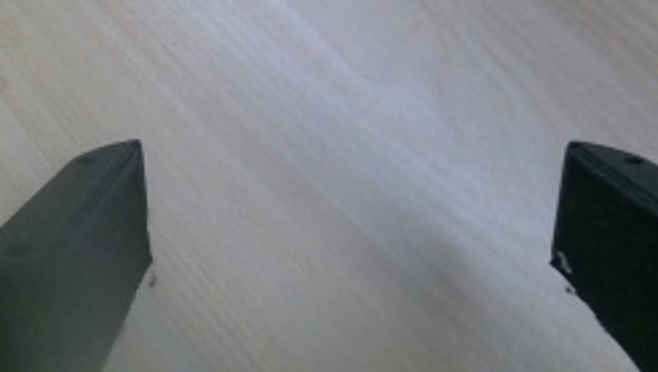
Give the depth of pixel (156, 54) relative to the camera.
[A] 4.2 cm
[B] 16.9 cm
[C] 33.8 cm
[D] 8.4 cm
[B] 16.9 cm
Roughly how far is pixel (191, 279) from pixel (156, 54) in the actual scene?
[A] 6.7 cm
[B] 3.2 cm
[A] 6.7 cm
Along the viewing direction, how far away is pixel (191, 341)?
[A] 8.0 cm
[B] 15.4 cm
[B] 15.4 cm
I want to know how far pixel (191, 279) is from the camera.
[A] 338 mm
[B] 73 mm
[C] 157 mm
[C] 157 mm
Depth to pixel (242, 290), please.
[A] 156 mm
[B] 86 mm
[A] 156 mm
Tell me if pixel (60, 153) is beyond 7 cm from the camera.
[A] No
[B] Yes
[B] Yes
